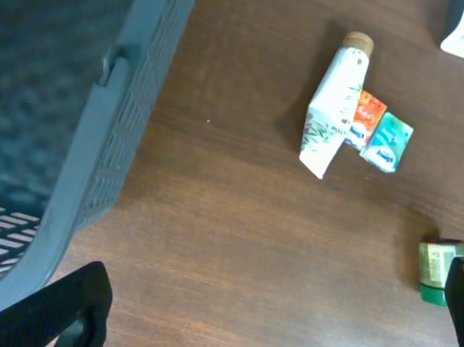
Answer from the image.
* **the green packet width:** 2.0 in
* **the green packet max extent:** 3.0 in
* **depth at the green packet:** 19.3 in
